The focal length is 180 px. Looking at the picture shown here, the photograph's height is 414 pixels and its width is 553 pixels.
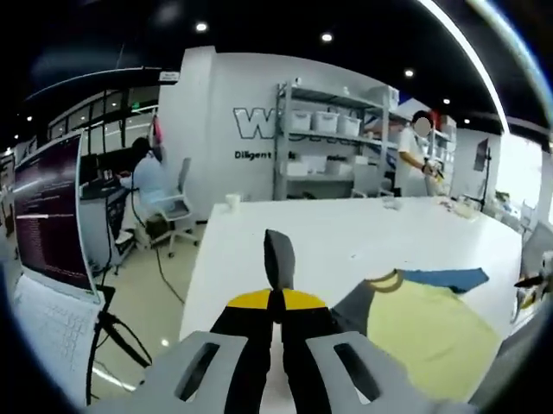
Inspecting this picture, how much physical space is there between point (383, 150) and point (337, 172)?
800 millimetres

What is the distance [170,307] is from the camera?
3.394 feet

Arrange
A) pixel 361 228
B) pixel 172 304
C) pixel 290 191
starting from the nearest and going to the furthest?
pixel 361 228 → pixel 172 304 → pixel 290 191

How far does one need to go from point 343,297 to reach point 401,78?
14.909 feet

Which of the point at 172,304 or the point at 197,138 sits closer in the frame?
the point at 172,304

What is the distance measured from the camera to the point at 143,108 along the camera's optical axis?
2.172m

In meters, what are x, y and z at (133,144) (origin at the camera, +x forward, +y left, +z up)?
(1.361, 1.507, 0.640)

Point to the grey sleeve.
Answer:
(279, 259)

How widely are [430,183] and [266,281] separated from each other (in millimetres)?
2498

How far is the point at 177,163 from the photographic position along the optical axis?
205.6 cm

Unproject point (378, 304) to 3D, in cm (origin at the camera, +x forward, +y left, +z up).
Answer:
(33.2, -22.5, -22.4)

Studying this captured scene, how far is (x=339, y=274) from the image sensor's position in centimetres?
45.3

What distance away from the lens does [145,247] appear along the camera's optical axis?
5.510 ft

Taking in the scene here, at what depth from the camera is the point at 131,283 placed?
1137 millimetres

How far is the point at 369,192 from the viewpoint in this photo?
231.2 centimetres

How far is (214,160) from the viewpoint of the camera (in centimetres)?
240.3

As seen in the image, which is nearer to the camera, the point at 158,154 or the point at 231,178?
the point at 158,154

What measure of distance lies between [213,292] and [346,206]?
84.8 centimetres
